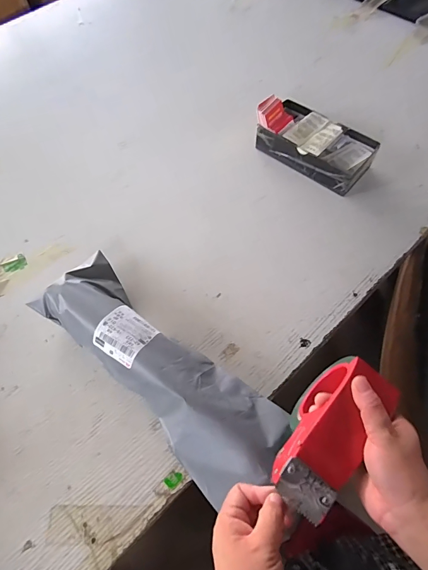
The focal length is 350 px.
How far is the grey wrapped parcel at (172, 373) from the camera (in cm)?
49.4
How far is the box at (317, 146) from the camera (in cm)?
69.4
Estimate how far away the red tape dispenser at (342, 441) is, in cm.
37.5
